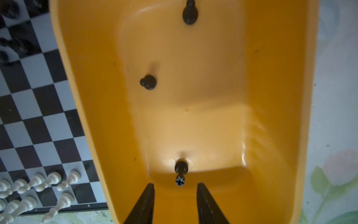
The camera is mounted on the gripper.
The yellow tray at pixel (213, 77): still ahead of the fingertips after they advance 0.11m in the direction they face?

nope

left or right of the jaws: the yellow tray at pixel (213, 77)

Right, judging by the image.

